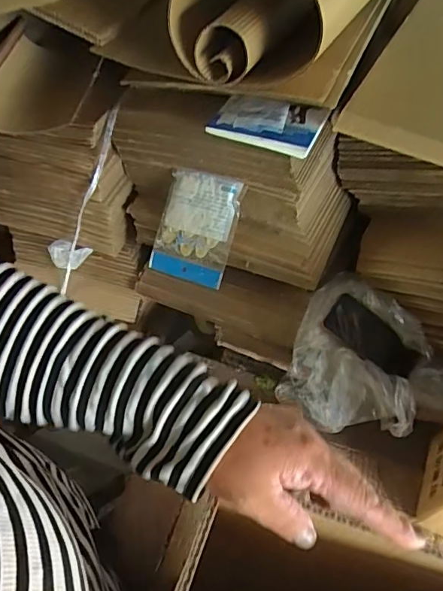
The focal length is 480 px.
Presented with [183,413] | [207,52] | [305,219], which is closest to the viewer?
[183,413]

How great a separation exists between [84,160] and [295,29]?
1.297ft

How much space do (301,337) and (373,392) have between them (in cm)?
13.8

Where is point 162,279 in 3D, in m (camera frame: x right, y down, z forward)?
(-0.109, -0.028, 0.880)

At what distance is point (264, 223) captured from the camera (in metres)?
0.851

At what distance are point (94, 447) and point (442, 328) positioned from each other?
0.887 m

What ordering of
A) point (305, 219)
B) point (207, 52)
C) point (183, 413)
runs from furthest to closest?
point (305, 219)
point (207, 52)
point (183, 413)

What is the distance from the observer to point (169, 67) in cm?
77.6

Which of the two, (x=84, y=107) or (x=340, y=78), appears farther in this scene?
(x=84, y=107)

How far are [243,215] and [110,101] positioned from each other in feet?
1.000

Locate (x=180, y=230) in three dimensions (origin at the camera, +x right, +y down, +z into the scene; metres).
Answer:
(-0.073, -0.111, 0.847)

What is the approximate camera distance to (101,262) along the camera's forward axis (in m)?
0.921

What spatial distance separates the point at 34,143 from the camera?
0.870 meters

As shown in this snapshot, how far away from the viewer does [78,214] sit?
0.884 metres

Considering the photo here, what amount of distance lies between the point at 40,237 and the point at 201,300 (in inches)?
13.85

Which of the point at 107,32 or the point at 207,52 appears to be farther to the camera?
the point at 107,32

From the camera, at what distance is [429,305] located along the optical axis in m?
0.820

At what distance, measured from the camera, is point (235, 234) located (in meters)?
0.860

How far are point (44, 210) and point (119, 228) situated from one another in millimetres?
153

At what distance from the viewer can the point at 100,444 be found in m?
1.232

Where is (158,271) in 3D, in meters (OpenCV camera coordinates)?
(-0.117, -0.042, 0.884)

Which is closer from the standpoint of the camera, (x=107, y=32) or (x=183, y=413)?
(x=183, y=413)

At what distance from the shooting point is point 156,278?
886mm
